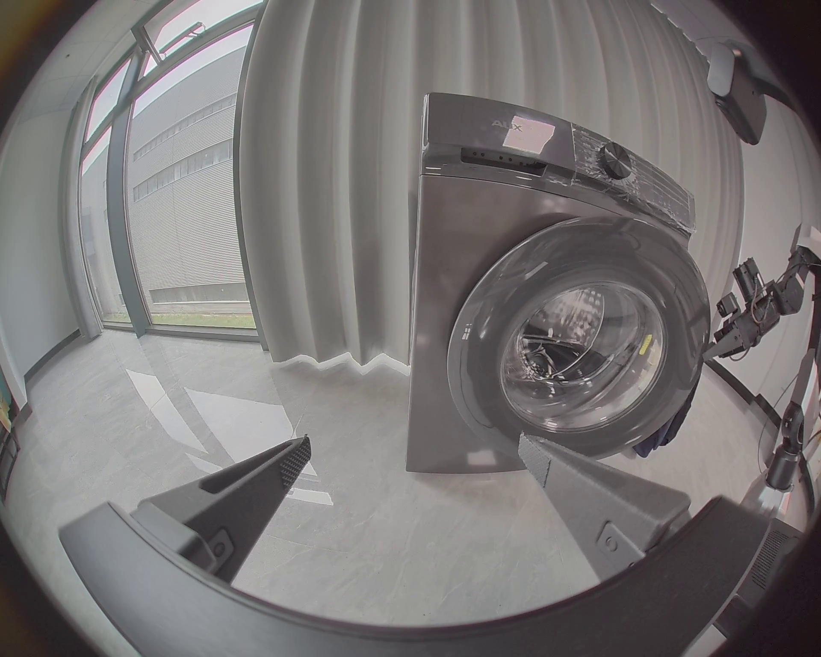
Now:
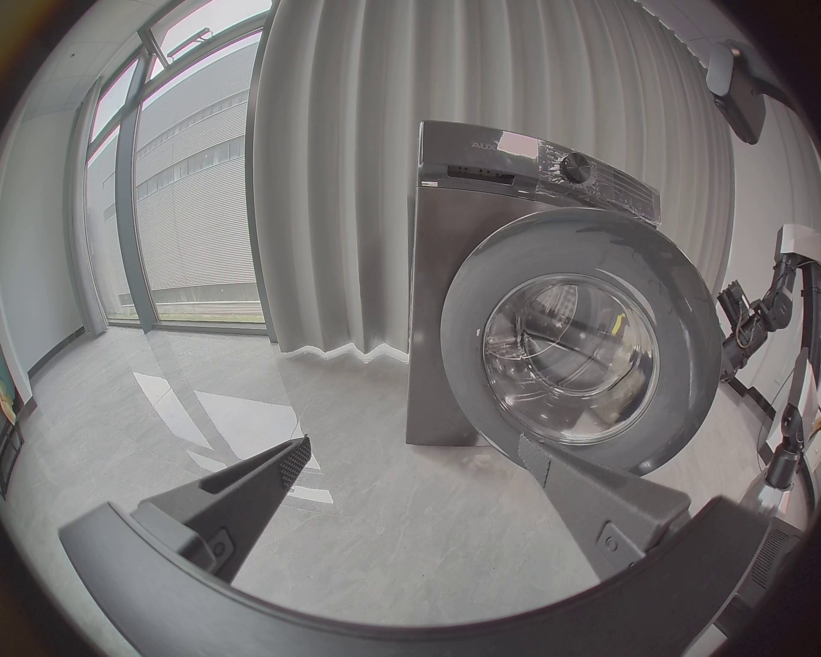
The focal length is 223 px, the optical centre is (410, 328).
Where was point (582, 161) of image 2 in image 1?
[622, 153]
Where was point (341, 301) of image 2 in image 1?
[336, 308]
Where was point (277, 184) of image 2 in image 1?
[265, 180]
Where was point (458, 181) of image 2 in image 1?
[473, 169]
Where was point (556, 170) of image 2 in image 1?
[593, 161]
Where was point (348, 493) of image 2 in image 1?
[342, 525]
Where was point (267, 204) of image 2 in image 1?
[255, 203]
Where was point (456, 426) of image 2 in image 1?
[462, 449]
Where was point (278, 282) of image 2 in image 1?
[268, 288]
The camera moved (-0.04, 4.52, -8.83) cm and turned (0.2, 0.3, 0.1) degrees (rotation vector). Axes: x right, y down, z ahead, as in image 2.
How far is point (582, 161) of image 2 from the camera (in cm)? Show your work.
In image 1: (622, 153)
Lens distortion: too large to triangulate
Depth by eye ≈ 29.2 cm
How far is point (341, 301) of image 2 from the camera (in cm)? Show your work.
In image 1: (336, 308)
Lens distortion: small
Without the rotation = (336, 308) rotated by (-0.2, -0.3, -0.1) degrees = (335, 309)
Shift in y = 309 - 301 = 8 px, too small to triangulate
Depth by eye ≈ 102.7 cm
